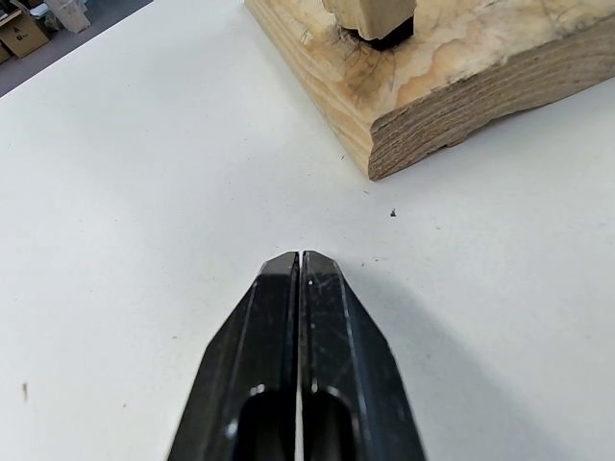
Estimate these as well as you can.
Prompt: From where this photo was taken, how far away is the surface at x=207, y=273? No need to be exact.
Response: The surface at x=207, y=273 sits about 11 centimetres away.

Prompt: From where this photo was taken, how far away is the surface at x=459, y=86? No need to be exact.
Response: The surface at x=459, y=86 sits about 9 centimetres away.

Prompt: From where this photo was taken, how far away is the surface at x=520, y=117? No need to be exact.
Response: The surface at x=520, y=117 sits about 11 centimetres away.

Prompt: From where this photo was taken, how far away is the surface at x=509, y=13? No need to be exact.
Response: The surface at x=509, y=13 sits about 9 centimetres away.

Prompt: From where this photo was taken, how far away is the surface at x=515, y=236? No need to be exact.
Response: The surface at x=515, y=236 sits about 9 centimetres away.

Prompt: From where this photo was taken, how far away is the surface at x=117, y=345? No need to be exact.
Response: The surface at x=117, y=345 sits about 11 centimetres away.

